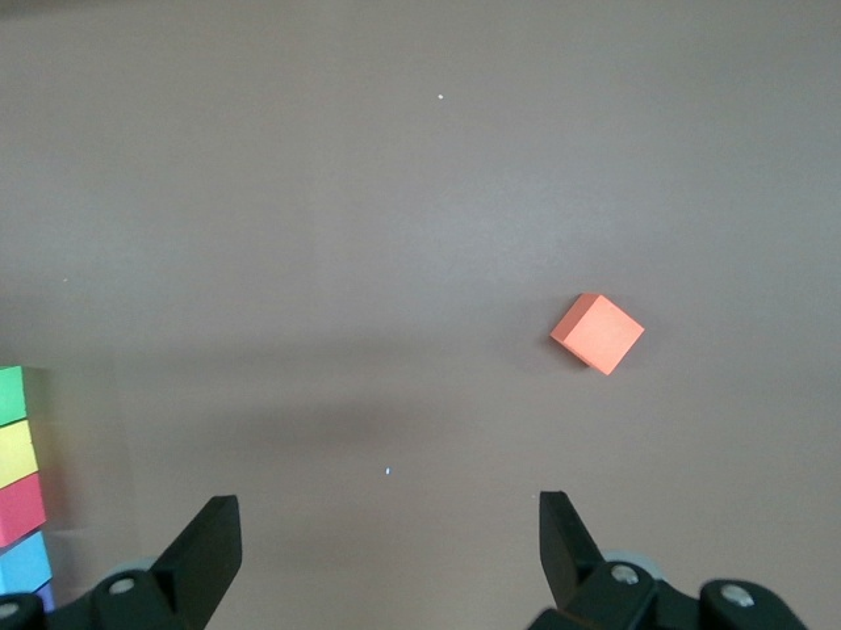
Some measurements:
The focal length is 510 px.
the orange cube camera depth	51.7 centimetres.
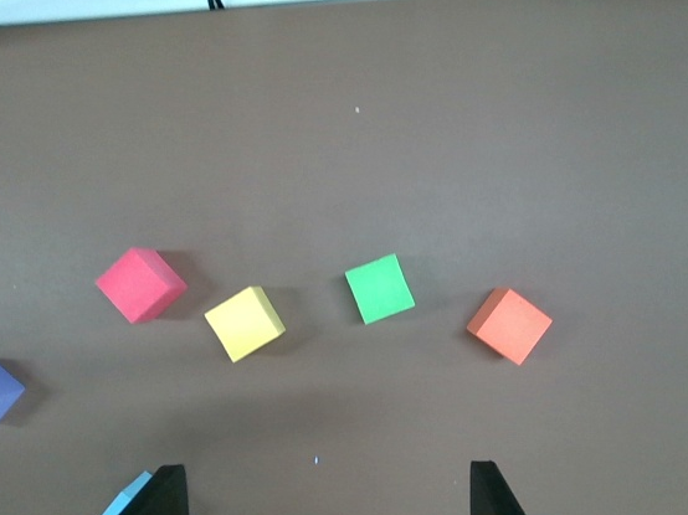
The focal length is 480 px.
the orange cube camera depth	51.9 centimetres.
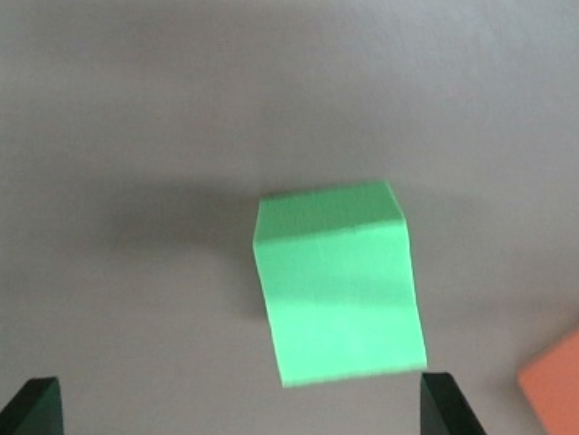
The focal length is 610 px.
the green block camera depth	23.9 centimetres.
